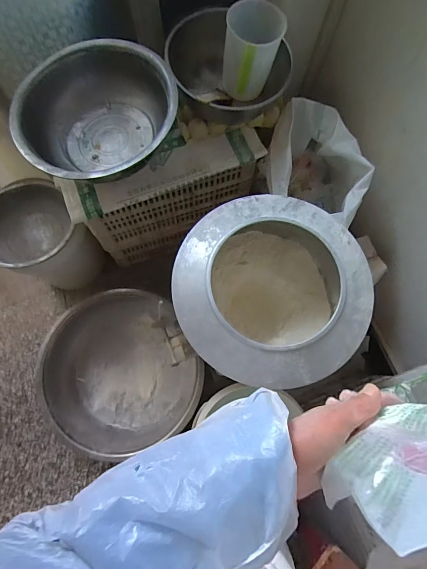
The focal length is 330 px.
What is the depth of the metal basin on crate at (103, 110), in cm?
71.6
